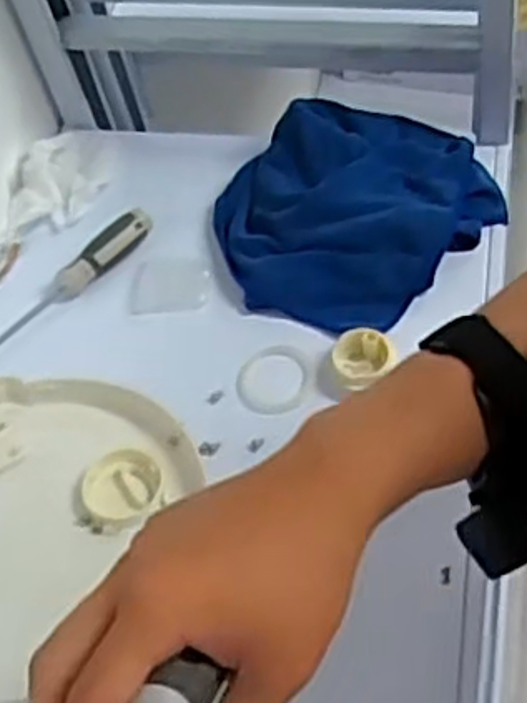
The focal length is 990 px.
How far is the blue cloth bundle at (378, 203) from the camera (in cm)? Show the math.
Endpoints: (213, 216), (507, 216)
Actual size ≈ 23.4 cm
Size in pixels = 507 - 213 = 294 px
Depth = focal length · actual size / size in pixels = 990 · 23.4 / 294 = 78.8 cm
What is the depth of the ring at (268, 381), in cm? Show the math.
Endpoints: (236, 381), (308, 381)
Actual size ≈ 5.2 cm
Size in pixels = 308 - 236 = 72 px
Depth = focal length · actual size / size in pixels = 990 · 5.2 / 72 = 71.5 cm
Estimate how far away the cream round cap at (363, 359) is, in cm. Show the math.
Endpoints: (329, 359), (397, 359)
Actual size ≈ 4.8 cm
Size in pixels = 397 - 329 = 68 px
Depth = focal length · actual size / size in pixels = 990 · 4.8 / 68 = 69.9 cm
